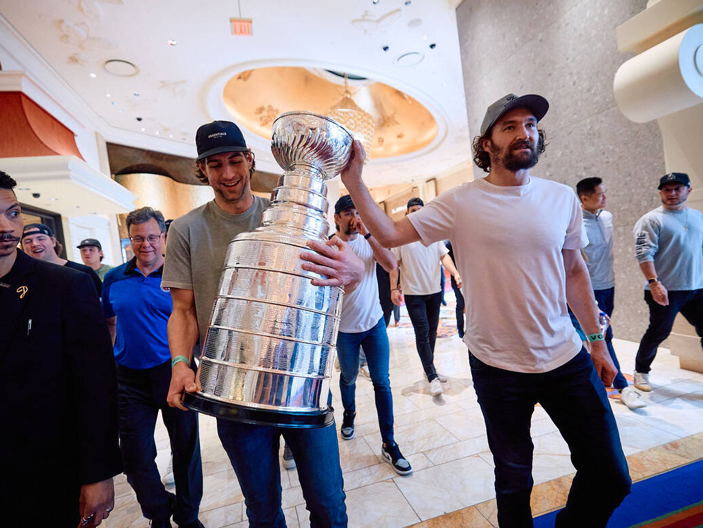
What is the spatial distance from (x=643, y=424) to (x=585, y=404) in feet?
7.06

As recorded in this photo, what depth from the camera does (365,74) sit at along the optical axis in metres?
9.20

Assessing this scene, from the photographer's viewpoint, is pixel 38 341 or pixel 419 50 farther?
pixel 419 50

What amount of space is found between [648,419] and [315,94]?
1220 cm

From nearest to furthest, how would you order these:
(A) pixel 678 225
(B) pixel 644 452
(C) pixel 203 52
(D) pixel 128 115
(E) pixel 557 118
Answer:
(B) pixel 644 452
(A) pixel 678 225
(E) pixel 557 118
(C) pixel 203 52
(D) pixel 128 115

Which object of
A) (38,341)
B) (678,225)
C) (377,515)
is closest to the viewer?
(38,341)

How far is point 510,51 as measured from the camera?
5.52 m

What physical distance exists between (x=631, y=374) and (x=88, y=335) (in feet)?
15.9

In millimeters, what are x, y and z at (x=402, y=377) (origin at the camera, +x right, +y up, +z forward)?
(633, -1449, 4500)

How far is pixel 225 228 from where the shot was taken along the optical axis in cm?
138

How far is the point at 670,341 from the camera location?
4.11 metres

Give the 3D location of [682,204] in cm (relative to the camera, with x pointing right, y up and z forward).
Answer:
(302, 55, 334)

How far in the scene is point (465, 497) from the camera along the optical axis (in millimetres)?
2250

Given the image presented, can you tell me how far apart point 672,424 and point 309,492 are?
10.3 ft

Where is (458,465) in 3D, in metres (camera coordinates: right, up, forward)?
(0.77, -1.46, 2.58)

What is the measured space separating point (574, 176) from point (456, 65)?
18.0 ft

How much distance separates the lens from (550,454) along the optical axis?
104 inches

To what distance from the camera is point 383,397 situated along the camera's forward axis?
104 inches

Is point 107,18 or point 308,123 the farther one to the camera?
point 107,18

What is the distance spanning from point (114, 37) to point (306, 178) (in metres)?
8.18

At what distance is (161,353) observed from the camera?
2069 millimetres

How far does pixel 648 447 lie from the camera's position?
2596 mm
